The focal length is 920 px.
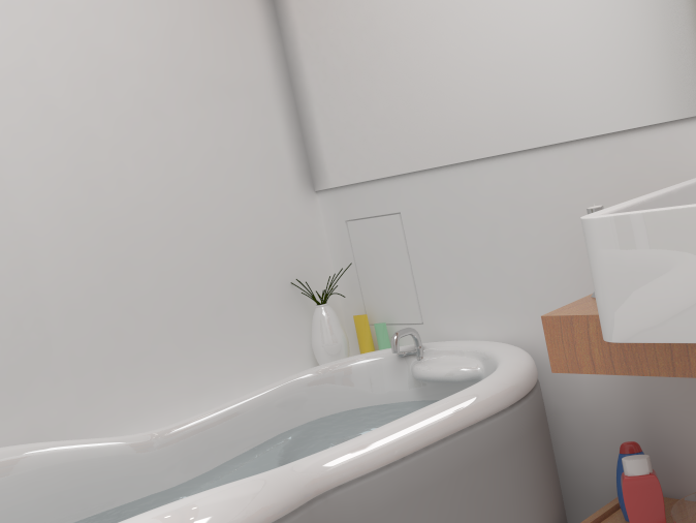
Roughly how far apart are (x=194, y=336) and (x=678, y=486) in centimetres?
130

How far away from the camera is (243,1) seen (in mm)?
2758

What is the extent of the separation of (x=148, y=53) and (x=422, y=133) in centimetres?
79

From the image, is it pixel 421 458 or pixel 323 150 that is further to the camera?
pixel 323 150

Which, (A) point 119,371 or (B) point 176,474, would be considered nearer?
(B) point 176,474

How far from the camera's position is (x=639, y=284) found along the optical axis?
1.53m

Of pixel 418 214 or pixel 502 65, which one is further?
pixel 418 214

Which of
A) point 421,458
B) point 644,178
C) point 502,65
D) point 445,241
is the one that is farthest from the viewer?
point 445,241

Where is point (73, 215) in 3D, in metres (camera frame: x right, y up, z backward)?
(-0.71, 0.12, -2.35)

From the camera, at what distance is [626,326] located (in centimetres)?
157

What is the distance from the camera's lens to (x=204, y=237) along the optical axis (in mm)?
2612

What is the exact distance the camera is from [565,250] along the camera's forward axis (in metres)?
2.28

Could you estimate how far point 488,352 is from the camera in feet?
7.69

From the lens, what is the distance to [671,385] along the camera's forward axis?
2.16 meters

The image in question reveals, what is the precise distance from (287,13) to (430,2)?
1.88 feet

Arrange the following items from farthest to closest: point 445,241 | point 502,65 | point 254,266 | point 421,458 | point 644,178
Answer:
point 254,266 → point 445,241 → point 502,65 → point 644,178 → point 421,458

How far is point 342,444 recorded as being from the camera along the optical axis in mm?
1792

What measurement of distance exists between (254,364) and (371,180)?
0.64 m

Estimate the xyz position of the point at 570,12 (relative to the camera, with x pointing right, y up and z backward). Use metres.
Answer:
(0.50, 0.56, -2.12)

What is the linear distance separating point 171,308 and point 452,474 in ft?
3.23

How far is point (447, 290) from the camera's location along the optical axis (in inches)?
102

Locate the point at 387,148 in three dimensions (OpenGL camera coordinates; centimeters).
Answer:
(11, 32, -262)

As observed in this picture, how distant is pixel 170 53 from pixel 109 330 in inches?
31.7
